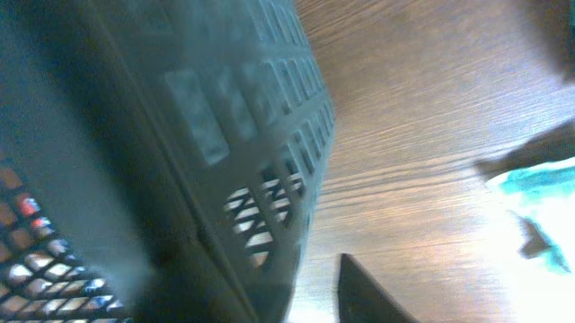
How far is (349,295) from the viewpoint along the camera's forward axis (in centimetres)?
7.4

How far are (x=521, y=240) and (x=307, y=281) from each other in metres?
0.250

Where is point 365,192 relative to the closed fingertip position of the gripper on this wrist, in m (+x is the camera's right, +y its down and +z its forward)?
(0.089, 0.001, 0.229)

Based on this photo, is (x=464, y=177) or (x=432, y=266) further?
(x=432, y=266)

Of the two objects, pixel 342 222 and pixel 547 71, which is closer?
pixel 547 71

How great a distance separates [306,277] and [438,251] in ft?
0.563

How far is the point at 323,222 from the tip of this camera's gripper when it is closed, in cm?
27.1

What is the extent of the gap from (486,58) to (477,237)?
177 millimetres

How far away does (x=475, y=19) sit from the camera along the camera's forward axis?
236mm

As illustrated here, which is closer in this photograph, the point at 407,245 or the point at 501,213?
the point at 501,213

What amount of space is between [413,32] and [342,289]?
247 mm

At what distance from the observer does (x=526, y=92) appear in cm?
24.2

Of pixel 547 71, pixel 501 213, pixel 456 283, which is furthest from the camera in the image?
pixel 456 283

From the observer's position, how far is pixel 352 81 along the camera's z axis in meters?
0.286

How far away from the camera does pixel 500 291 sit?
0.311m

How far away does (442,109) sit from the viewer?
26.8 centimetres

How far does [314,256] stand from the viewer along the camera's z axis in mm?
382

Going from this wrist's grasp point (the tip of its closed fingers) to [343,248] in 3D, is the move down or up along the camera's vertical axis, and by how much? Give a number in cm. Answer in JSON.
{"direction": "down", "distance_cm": 7.5}

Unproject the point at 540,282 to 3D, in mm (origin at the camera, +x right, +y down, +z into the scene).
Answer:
(259, 124, 293)

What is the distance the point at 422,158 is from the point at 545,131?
98 millimetres

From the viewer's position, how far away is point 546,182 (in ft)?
0.783

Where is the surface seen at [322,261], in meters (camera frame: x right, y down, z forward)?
(0.049, 0.132, 0.380)

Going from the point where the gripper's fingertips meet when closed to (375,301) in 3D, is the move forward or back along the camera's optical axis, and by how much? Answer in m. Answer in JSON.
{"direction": "back", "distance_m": 0.031}

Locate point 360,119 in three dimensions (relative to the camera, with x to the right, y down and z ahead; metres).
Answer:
(0.077, -0.041, 0.297)

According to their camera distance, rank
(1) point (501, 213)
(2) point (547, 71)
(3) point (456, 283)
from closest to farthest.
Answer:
(2) point (547, 71)
(1) point (501, 213)
(3) point (456, 283)

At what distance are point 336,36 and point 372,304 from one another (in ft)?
0.864

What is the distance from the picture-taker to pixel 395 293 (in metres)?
0.358
